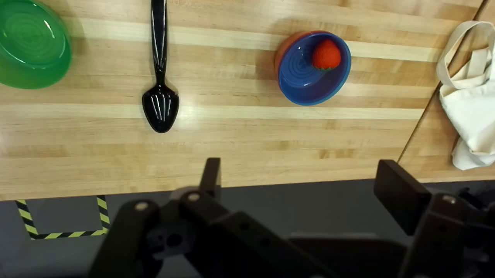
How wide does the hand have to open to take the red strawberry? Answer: The red strawberry: about 1.6 inches.
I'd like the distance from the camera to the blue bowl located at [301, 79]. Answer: I'd estimate 19.4 inches.
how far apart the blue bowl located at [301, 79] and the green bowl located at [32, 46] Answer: That's roughly 15.7 inches.
